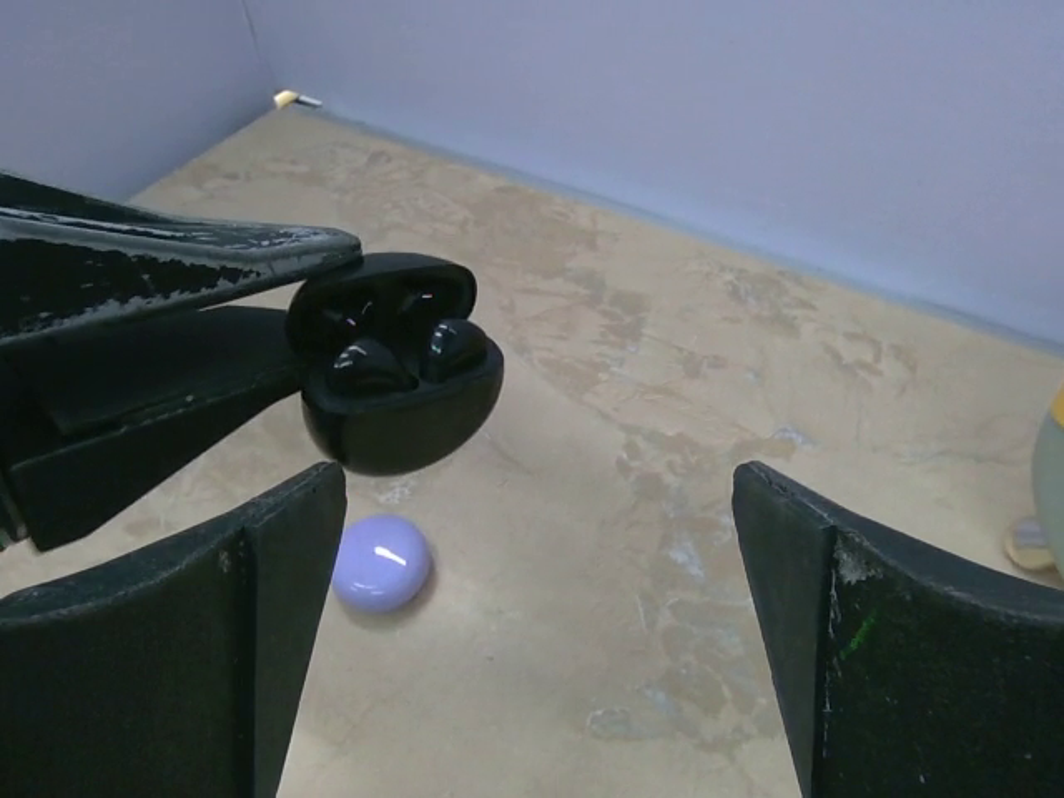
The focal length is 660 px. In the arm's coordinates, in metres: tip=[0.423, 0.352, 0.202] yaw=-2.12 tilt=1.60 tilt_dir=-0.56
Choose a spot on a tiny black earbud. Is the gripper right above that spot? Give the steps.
Tiny black earbud: pixel (456, 341)
Spot straight below the gripper: (558, 711)
Gap right in the image ≈ -0.018 m
Gap up in the image ≈ 0.030 m
Image right, in the arm's axes = (cos(yaw), sin(yaw)) = (cos(-2.12), sin(-2.12)) = (-0.522, -0.853)
Image up, in the arm's axes = (-sin(yaw), cos(yaw)) = (0.853, -0.522)
Move = gap right · image right + gap up · image up = -0.018 · (-0.522, -0.853) + 0.030 · (0.853, -0.522) = (0.035, 0.000) m
New position = tip + move = (0.423, 0.352) + (0.035, 0.000) = (0.458, 0.352) m
Distance to move = √(0.035² + 0.000²) = 0.035 m
Lined up (within 0.02 m)? 0.035 ≥ 0.02, so no
